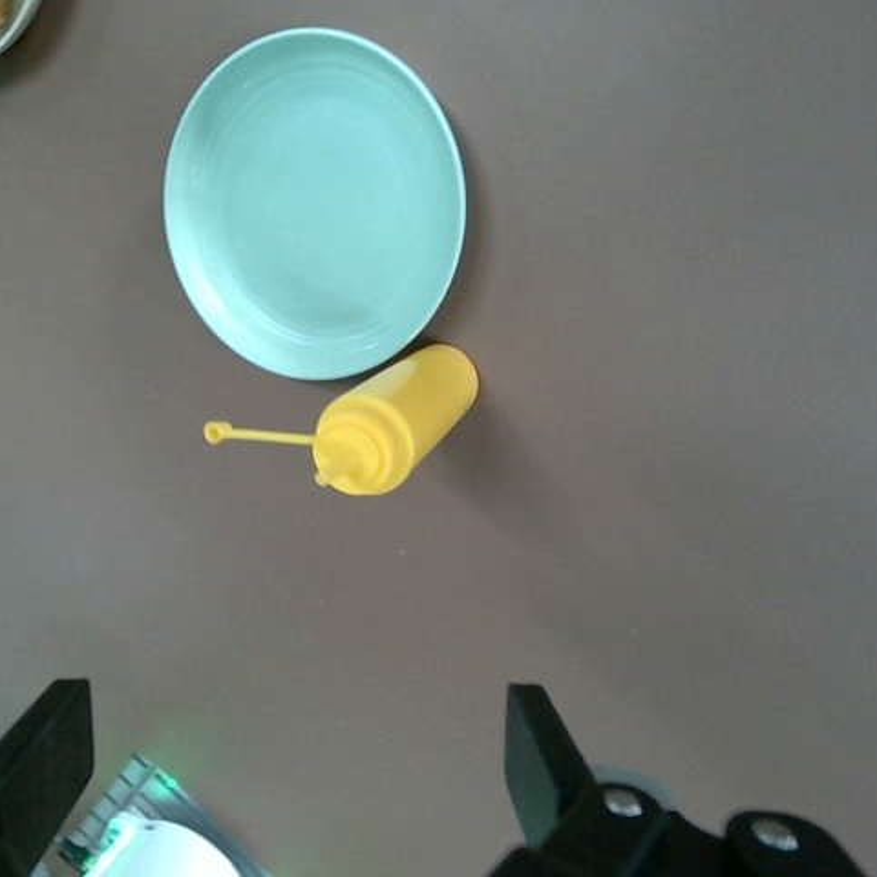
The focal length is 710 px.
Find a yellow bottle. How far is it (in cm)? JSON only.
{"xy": [375, 430], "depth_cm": 30.4}
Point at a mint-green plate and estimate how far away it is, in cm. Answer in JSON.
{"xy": [315, 205], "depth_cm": 43.6}
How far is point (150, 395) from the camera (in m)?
0.538
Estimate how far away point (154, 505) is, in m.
0.568
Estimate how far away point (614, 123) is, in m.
0.365
